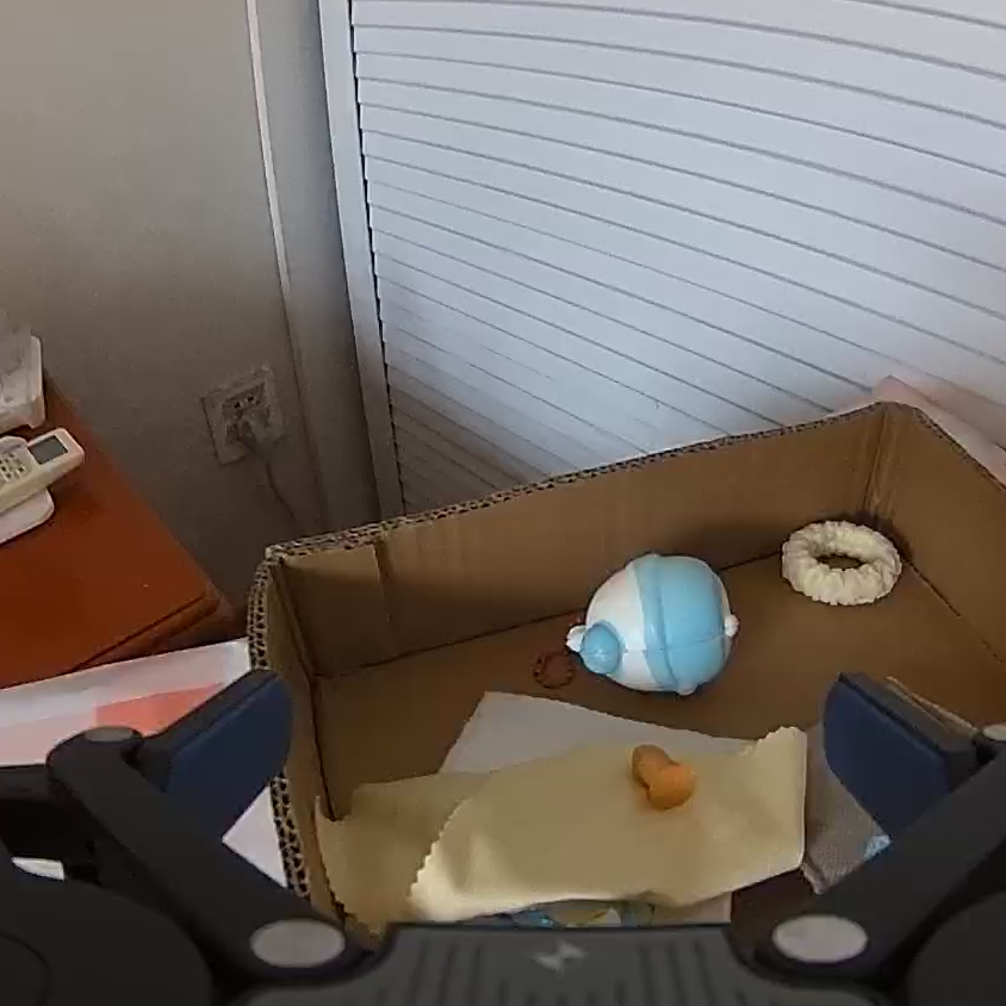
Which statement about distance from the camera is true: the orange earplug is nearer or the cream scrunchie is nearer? the orange earplug is nearer
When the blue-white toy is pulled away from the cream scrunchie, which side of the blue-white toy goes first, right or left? left
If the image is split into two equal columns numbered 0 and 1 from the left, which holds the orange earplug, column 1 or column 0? column 1
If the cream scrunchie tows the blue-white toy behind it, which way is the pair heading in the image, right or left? right
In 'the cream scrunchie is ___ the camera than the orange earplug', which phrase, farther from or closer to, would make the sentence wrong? closer to
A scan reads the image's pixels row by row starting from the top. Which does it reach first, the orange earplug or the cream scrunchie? the cream scrunchie
